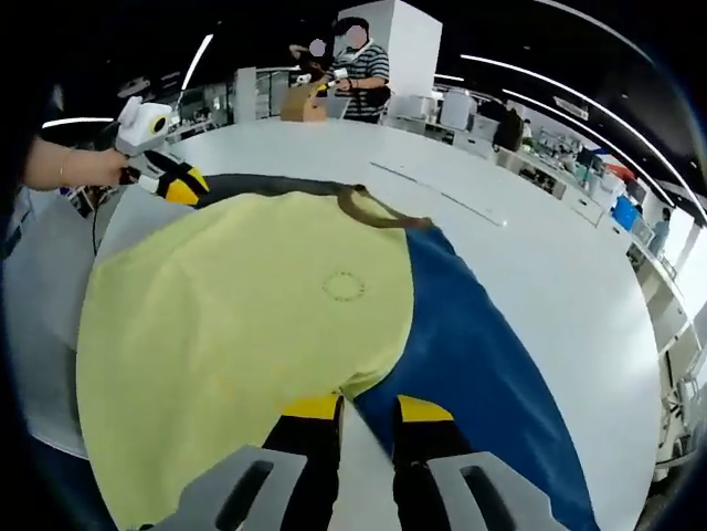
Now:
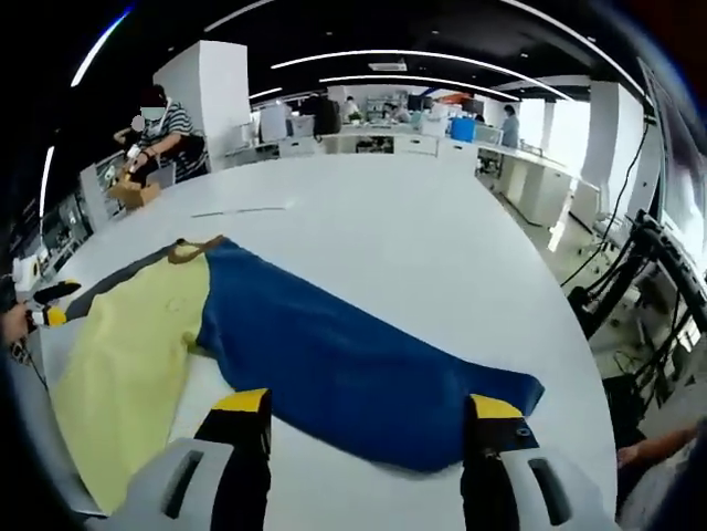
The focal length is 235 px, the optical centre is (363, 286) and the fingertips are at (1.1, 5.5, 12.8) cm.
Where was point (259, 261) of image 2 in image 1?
[484, 296]
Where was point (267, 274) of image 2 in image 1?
[491, 319]
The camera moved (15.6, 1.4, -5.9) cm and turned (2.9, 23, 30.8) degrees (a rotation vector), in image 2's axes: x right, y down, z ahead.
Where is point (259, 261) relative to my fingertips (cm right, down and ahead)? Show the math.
Match in image 1: (484, 296)
Lens distortion: too large to triangulate
Depth by eye: about 28.5 cm
Right of the camera: about -13.6 cm
Down from the camera: about -3.3 cm
From the fingertips = (right, down, depth) - fingertips = (-13.6, -3.3, 28.5) - (1.1, 5.5, 12.8) = (-14.7, -8.8, 15.7) cm
Would the fingertips close on that exact spot? no
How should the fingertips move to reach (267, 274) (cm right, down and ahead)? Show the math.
Match in image 1: (491, 319)
Lens distortion: too large to triangulate
Depth by eye: about 26.4 cm
Right of the camera: about -11.4 cm
Down from the camera: about -1.4 cm
From the fingertips = (right, down, depth) - fingertips = (-11.4, -1.4, 26.4) - (1.1, 5.5, 12.8) = (-12.5, -6.9, 13.6) cm
Would the fingertips close on that exact spot? no
